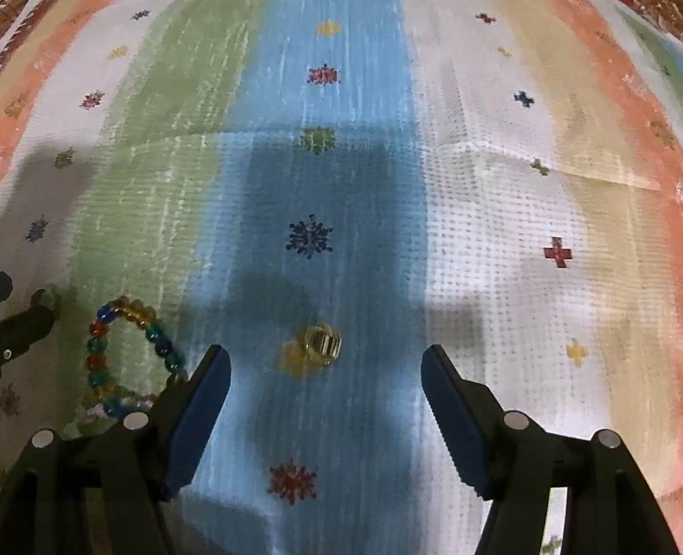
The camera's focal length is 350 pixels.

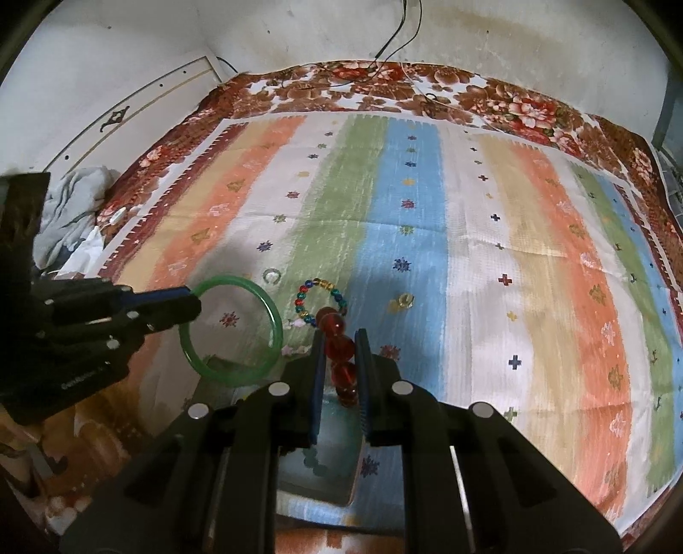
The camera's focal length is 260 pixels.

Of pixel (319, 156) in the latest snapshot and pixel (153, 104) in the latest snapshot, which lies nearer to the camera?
Pixel (319, 156) in the latest snapshot
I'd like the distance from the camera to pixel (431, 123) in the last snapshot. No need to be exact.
Approx. 56 cm
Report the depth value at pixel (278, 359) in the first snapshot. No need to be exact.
Approx. 15 cm
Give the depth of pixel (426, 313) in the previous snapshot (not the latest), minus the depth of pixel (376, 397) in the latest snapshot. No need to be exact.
9 cm
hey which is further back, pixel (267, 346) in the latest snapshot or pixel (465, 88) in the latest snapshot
Pixel (465, 88) in the latest snapshot
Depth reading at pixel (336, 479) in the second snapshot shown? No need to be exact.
Approx. 19 cm
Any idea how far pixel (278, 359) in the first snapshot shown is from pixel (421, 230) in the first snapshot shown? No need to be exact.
Approx. 9 cm
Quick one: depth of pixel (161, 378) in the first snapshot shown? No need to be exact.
Approx. 15 cm
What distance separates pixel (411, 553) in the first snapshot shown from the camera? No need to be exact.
Approx. 12 cm
